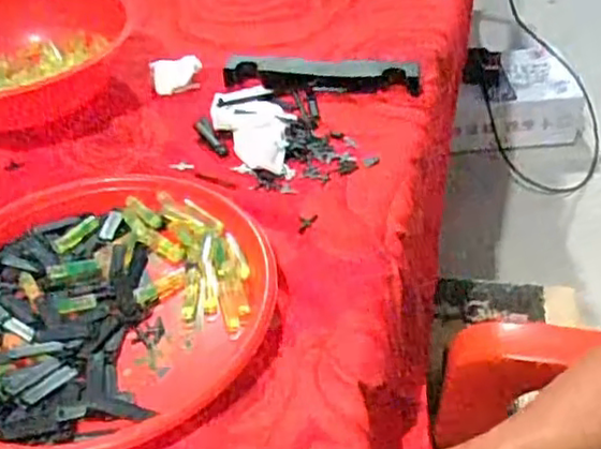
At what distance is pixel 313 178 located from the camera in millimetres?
609

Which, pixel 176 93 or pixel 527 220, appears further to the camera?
pixel 527 220

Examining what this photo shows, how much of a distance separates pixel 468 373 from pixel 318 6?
532 mm

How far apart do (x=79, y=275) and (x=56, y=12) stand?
0.41m

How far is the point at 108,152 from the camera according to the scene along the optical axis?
2.151ft

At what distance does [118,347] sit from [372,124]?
12.46 inches

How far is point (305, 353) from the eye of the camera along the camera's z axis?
46.6cm

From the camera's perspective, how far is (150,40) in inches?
31.72

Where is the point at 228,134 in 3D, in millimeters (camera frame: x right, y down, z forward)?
(-67, -84, 649)

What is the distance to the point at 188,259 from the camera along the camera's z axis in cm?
52.8

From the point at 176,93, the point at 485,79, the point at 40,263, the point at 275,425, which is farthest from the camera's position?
the point at 485,79

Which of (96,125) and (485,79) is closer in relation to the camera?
(96,125)

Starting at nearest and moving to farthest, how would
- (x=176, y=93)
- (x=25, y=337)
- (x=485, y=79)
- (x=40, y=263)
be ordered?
(x=25, y=337) → (x=40, y=263) → (x=176, y=93) → (x=485, y=79)

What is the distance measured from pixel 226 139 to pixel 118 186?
12.1 centimetres

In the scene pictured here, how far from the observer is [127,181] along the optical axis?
576 millimetres

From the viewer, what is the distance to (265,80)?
0.70 meters

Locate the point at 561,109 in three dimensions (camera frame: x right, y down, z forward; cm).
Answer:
(53.4, -23.5, 144.8)

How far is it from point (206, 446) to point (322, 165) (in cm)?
28.8

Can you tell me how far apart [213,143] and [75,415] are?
300 mm

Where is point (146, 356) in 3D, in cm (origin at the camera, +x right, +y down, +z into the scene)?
(-10.3, 8.8, 46.7)

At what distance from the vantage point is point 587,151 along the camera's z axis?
154.9cm

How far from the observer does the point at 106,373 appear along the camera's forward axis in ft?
1.49

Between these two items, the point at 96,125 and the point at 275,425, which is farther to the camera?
the point at 96,125
